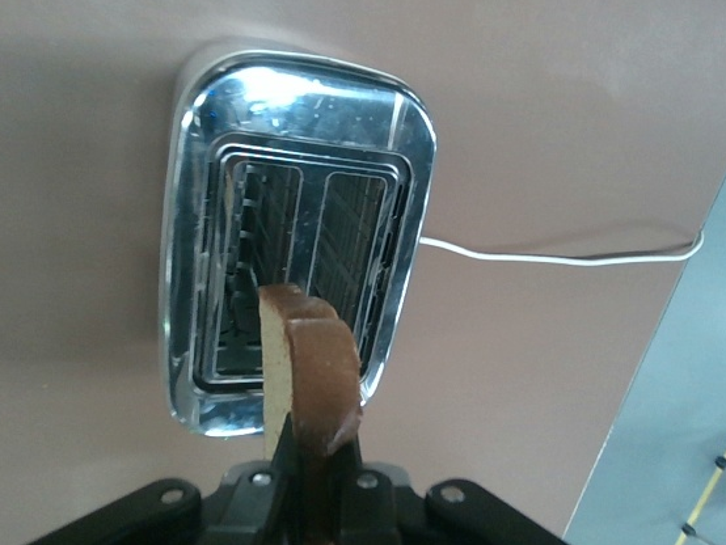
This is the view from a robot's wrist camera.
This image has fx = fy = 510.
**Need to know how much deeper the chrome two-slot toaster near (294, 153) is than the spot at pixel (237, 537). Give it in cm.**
about 18.2 centimeters

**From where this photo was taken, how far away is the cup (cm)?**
I'd need a view that shows the cup, and this one doesn't.

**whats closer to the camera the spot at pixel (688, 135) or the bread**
the bread

